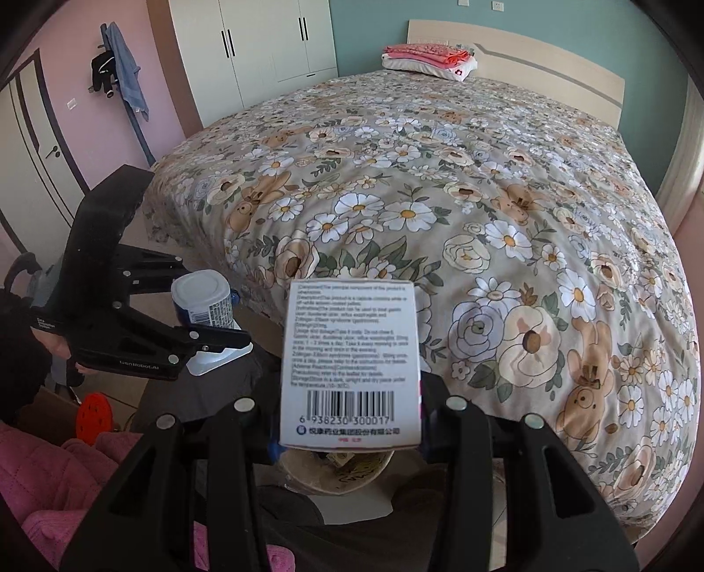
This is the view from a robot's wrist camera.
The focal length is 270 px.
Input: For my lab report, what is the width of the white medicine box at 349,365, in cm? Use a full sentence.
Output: Edge to edge, the white medicine box at 349,365 spans 4.1 centimetres.
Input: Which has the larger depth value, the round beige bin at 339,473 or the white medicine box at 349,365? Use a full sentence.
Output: Seen from the camera, of the round beige bin at 339,473 and the white medicine box at 349,365 the further one is the round beige bin.
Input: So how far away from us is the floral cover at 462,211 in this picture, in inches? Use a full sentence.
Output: The floral cover at 462,211 is at a depth of 14.8 inches.
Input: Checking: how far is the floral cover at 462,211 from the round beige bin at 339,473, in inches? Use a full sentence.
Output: The Euclidean distance from the floral cover at 462,211 to the round beige bin at 339,473 measures 23.6 inches.
